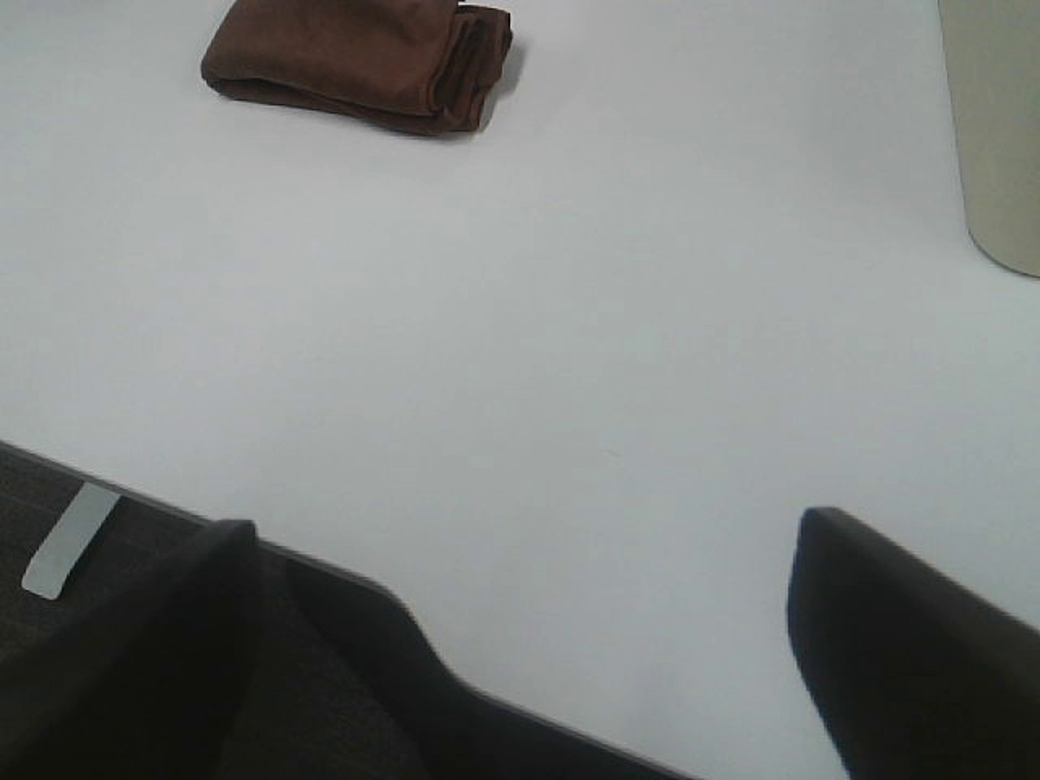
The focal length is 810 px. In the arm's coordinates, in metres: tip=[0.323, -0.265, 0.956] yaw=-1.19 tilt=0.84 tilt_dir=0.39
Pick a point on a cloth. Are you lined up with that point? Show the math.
Cloth: at (413, 65)
Where the gripper would land if lowered straight down: (508, 704)
Offset right in the image ≈ -0.057 m
Offset up in the image ≈ 0.344 m
Image right, in the arm's axes = (cos(yaw), sin(yaw)) = (cos(-1.19), sin(-1.19)) = (0.372, -0.928)
Image up, in the arm's axes = (-sin(yaw), cos(yaw)) = (0.928, 0.372)
Move = offset right · image right + offset up · image up = -0.057 · (0.372, -0.928) + 0.344 · (0.928, 0.372) = (0.298, 0.181) m
Goal = tip + move = (0.323, -0.265) + (0.298, 0.181) = (0.621, -0.084) m
Distance to move = √(0.298² + 0.181²) = 0.349 m
Lined up (within 0.02 m)? 0.349 ≥ 0.02, so no
